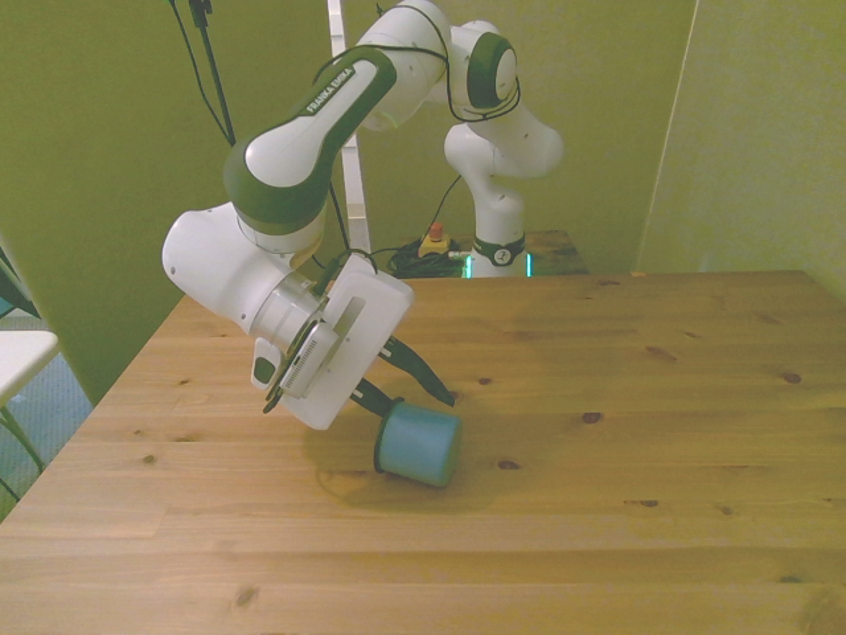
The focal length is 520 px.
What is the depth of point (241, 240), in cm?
54.7
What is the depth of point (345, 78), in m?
0.55
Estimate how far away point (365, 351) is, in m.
0.55
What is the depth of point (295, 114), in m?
0.51
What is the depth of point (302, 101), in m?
0.52
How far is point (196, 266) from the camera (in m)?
0.52
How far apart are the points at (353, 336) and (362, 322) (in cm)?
2.0
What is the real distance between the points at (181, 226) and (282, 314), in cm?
13.8
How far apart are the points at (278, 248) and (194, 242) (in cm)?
8.2
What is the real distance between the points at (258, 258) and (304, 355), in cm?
11.2
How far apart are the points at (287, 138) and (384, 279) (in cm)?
16.3
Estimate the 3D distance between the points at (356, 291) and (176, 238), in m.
0.19
